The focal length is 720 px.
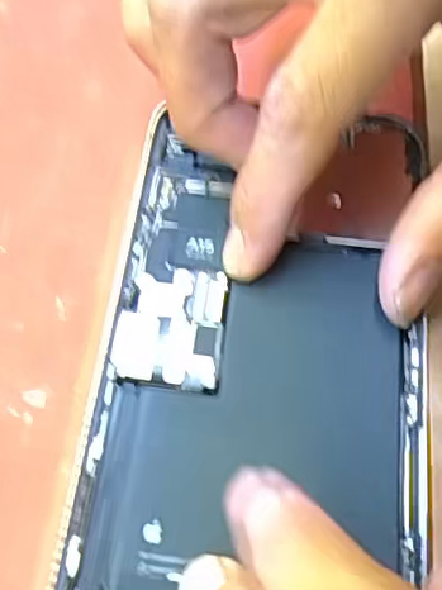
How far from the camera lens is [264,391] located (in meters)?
0.174

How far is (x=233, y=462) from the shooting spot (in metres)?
0.164

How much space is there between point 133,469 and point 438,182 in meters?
0.094

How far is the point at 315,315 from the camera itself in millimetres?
181

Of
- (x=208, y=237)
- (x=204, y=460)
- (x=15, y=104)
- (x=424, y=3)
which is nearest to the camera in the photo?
(x=424, y=3)

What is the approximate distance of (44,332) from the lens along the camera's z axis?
18.4 cm

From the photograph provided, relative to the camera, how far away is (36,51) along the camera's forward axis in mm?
230

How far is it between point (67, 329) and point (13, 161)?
58 mm

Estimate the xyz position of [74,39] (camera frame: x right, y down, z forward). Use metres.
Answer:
(-0.048, -0.084, 0.232)

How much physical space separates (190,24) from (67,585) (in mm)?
122

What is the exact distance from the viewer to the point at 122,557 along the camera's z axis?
153 millimetres

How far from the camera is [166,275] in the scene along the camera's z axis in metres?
0.183

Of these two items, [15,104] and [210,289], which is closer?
[210,289]

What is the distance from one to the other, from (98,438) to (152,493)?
0.018 metres

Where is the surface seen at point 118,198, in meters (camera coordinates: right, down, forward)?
(-0.029, -0.027, 0.200)

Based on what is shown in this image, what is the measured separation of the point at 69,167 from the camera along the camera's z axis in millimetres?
208

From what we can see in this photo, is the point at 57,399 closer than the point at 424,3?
No

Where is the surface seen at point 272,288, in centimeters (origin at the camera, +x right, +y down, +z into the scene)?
(1.3, -0.2, 18.3)

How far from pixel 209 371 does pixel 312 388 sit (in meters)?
0.025

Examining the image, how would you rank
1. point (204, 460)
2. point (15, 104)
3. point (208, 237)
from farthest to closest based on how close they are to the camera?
point (15, 104)
point (208, 237)
point (204, 460)

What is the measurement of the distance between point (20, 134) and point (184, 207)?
5.9 centimetres

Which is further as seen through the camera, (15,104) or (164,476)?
(15,104)

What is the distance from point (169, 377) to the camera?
0.173m
